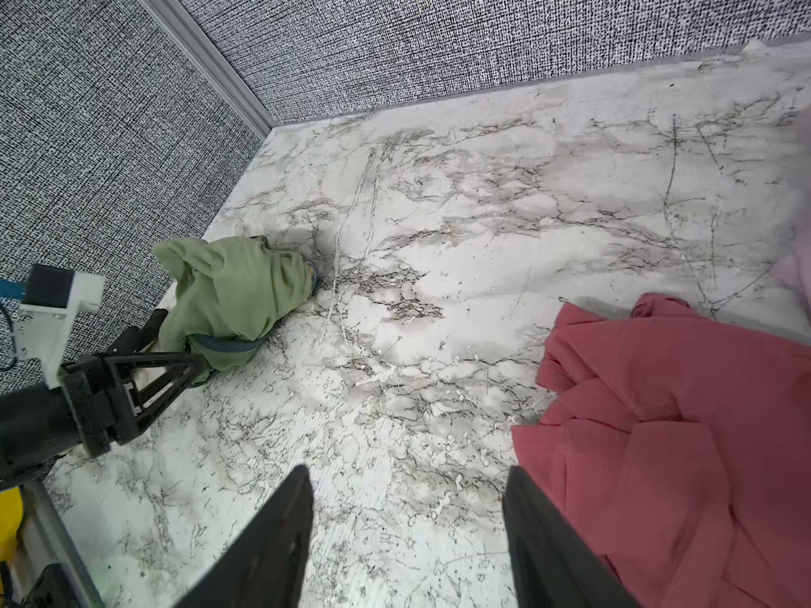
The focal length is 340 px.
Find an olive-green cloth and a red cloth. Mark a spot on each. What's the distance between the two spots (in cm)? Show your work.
Olive-green cloth: pixel (243, 283), depth ≈ 37.0 cm
Red cloth: pixel (715, 450), depth ≈ 17.6 cm
Difference across the image ≈ 35.1 cm
Depth difference = 37.0 − 17.6 = 19.4 cm
Straight-line distance = √(difference across the image² + depth difference²) = √(35.1² + 19.4²) = 40.1 cm
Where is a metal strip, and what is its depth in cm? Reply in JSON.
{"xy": [175, 20], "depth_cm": 61.7}
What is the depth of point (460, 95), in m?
0.506
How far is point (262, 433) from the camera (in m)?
0.376
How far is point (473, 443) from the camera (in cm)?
27.8
